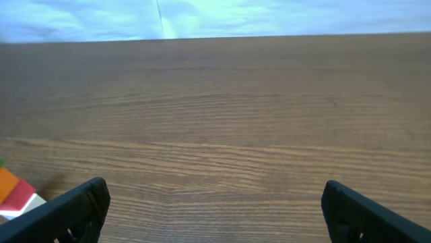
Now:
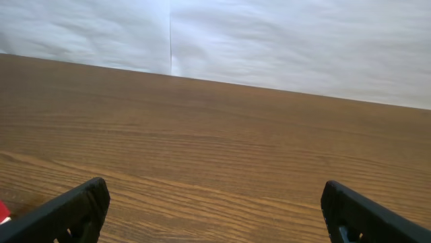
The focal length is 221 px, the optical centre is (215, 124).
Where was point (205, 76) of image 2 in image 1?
[200, 34]
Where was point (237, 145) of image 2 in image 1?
[240, 99]
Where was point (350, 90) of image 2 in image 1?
[357, 24]
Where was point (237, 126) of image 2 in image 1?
[238, 80]
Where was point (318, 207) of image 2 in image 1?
[326, 148]
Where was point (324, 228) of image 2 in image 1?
[333, 166]
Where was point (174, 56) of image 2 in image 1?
[164, 18]
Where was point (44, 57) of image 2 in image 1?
[34, 41]
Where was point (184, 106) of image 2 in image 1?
[182, 69]
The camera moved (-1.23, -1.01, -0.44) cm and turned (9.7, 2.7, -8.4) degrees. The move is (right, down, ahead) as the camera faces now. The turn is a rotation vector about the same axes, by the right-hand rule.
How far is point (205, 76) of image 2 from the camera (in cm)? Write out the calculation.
Match in image 1: (200, 34)
Lens distortion: small
With the camera's turn undone = (200, 34) rotated by (-9.7, -2.7, 8.4) degrees = (201, 73)
Parallax in x = 201 - 205 = -4 px, too small to triangulate
Estimated depth ≈ 62.9 cm
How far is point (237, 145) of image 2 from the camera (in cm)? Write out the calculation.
Match in image 1: (240, 99)
Lens distortion: small
With the camera's turn undone = (240, 99) rotated by (-9.7, -2.7, 8.4) degrees = (230, 140)
Parallax in x = 230 - 237 = -7 px, too small to triangulate
Estimated depth ≈ 39.7 cm
